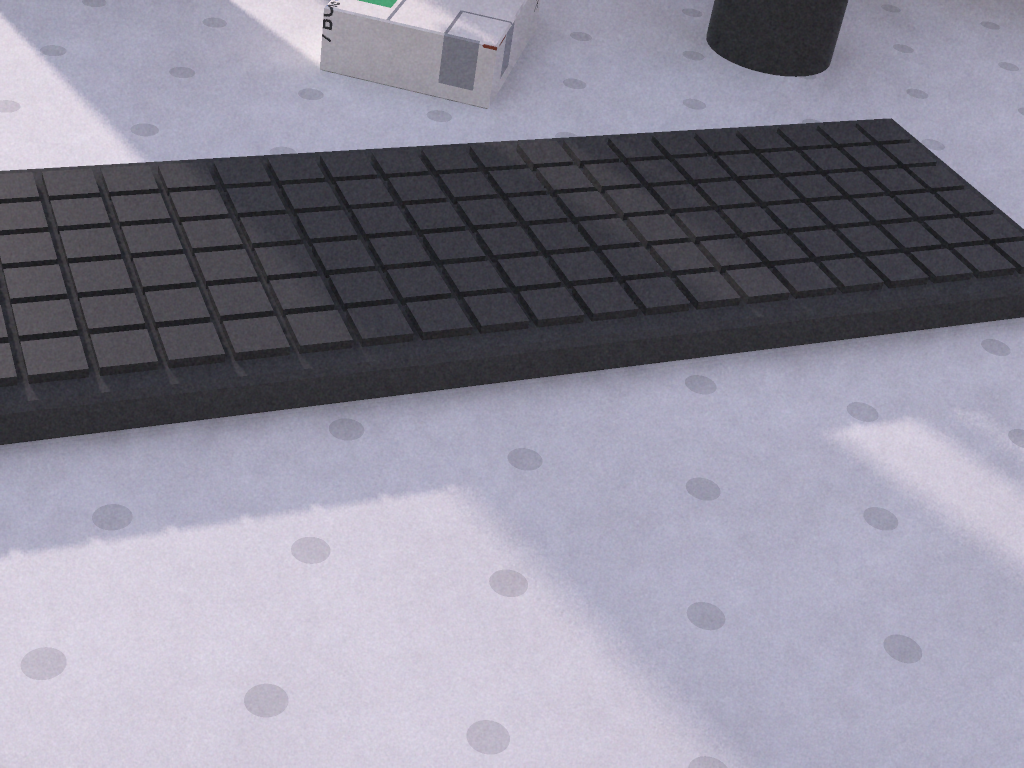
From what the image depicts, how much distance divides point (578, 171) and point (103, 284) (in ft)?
0.60

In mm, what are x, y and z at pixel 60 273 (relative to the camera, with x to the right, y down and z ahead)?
(-135, -33, 449)

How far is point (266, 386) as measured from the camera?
42.9cm

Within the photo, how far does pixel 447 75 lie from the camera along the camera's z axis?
0.61m

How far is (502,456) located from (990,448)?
0.16 m

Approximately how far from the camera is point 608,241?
0.51 metres

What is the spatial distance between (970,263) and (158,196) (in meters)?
0.28

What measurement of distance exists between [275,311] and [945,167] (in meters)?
0.29

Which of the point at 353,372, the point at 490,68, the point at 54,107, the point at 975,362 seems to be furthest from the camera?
the point at 490,68

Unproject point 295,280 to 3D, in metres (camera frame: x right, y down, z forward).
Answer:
(-0.067, -0.032, 0.464)

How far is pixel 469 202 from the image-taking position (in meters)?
0.52

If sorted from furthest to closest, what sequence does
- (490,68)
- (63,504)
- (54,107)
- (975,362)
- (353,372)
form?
(490,68)
(54,107)
(975,362)
(353,372)
(63,504)

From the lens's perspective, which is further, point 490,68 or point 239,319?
point 490,68

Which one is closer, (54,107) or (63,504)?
(63,504)

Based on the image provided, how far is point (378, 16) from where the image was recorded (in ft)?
1.99

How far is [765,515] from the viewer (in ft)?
1.42

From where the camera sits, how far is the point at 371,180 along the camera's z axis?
521mm

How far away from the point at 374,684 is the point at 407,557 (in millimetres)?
46

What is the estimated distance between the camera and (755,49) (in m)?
0.68

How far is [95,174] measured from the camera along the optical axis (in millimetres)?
504

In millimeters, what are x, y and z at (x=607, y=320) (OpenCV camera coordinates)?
(30, -20, 476)

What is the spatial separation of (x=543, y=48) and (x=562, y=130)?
0.08 meters
